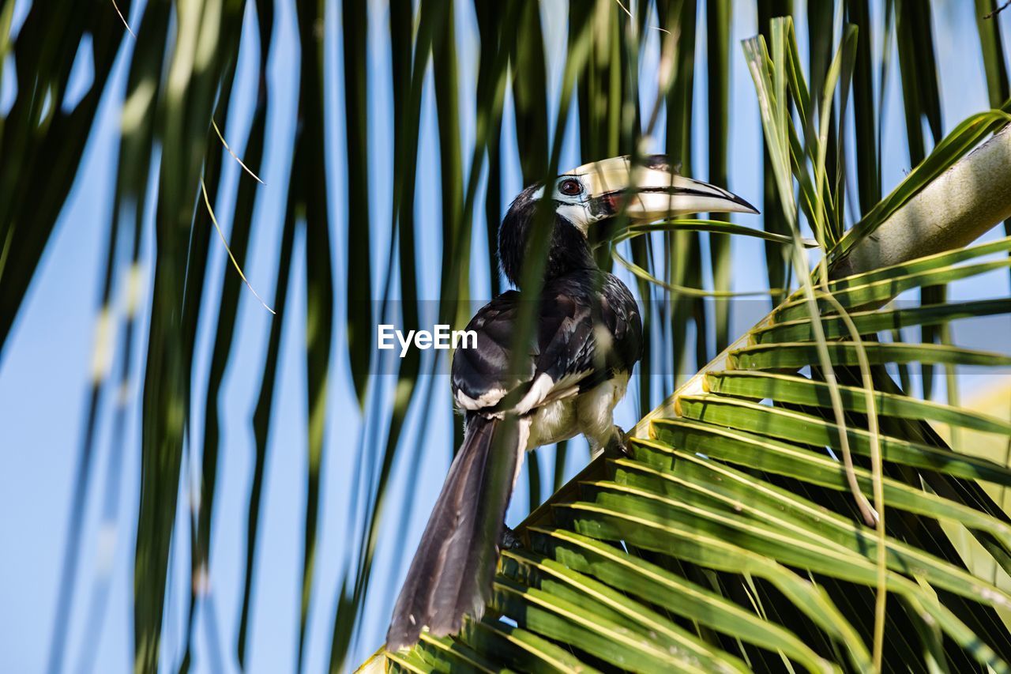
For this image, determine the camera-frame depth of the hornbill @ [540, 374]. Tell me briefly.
Maybe 46.9in.

